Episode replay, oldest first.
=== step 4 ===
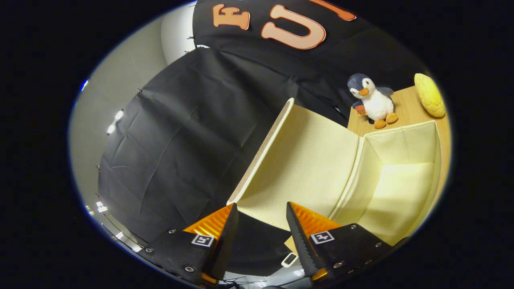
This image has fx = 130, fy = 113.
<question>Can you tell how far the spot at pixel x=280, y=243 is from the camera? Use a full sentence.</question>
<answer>The distance between the camera and the spot at pixel x=280, y=243 comes out to 656 millimetres.</answer>
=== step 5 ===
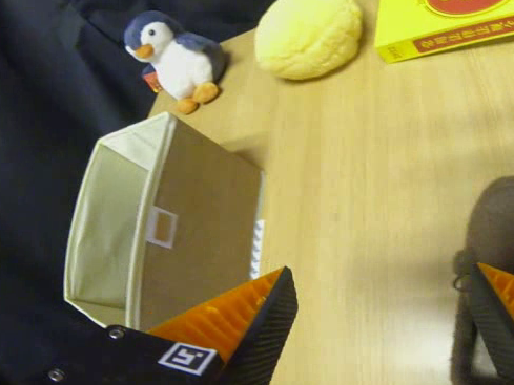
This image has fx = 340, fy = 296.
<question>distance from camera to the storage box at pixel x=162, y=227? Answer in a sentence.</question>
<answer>Along the camera's viewing axis, the storage box at pixel x=162, y=227 is 336 millimetres out.</answer>
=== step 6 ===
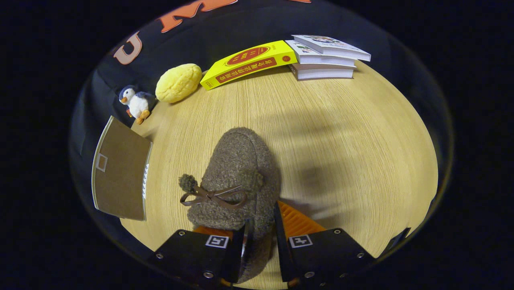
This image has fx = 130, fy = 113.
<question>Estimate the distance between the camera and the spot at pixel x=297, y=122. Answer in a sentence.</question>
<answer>From the viewpoint of this photo, the spot at pixel x=297, y=122 is 207 millimetres away.</answer>
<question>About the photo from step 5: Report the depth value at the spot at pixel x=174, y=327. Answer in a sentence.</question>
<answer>Measured from the camera, the spot at pixel x=174, y=327 is 111 millimetres away.</answer>
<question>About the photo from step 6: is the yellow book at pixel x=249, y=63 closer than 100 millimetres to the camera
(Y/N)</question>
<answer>N</answer>
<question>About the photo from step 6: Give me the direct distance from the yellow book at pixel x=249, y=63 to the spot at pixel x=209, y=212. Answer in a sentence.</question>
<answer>The straight-line distance between the yellow book at pixel x=249, y=63 and the spot at pixel x=209, y=212 is 337 millimetres.</answer>
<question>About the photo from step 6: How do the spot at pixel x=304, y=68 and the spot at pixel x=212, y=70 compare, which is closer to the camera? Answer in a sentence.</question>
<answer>Between the spot at pixel x=212, y=70 and the spot at pixel x=304, y=68, the nearer to the camera turns out to be the spot at pixel x=304, y=68.</answer>
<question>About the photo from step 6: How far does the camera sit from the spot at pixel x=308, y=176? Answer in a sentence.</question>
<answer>Measured from the camera, the spot at pixel x=308, y=176 is 166 millimetres away.</answer>
